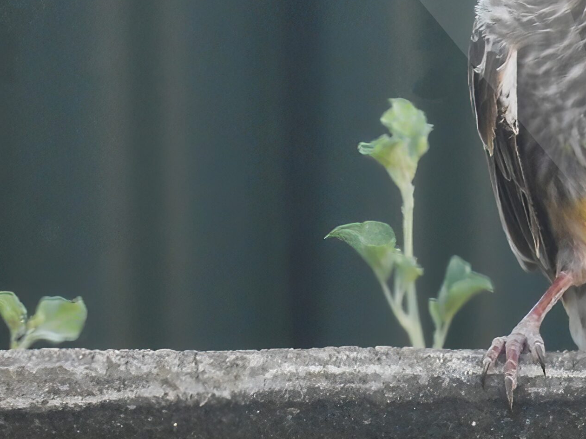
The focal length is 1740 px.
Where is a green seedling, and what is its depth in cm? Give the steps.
Location: (384, 237)
Opposite edges: (391, 99), (424, 343)
Size in the image = √((424 - 391)² + (343 - 99)²) = 246 px
Real size ≈ 6.4 cm
Distance from the camera = focal length · real size / size in the image = 1740 · 6.4 / 246 = 45.3 cm
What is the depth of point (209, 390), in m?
0.321
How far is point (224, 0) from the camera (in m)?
0.479
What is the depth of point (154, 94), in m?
0.478
